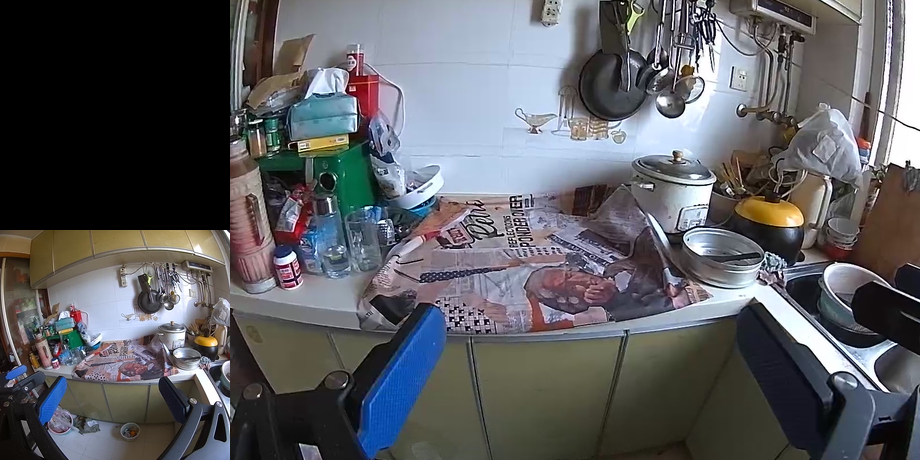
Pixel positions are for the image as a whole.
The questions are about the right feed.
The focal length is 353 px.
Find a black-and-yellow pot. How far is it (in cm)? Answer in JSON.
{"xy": [768, 222], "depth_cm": 89.7}
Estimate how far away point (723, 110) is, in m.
1.172
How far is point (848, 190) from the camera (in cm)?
95.7
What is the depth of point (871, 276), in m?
0.771
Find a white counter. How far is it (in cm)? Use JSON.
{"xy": [305, 300], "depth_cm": 52.2}
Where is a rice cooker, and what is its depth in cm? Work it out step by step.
Location: (673, 191)
Edge pixels: (636, 199), (715, 185)
Size in pixels = sqrt((715 - 636)^2 + (199 - 185)^2) = 80 px
True size: about 22.3 cm
Distance from the camera = focal length * true size / size in pixels = 353 * 22.3 / 80 = 98.4 cm
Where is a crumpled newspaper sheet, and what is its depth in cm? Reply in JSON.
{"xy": [544, 267], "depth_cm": 79.7}
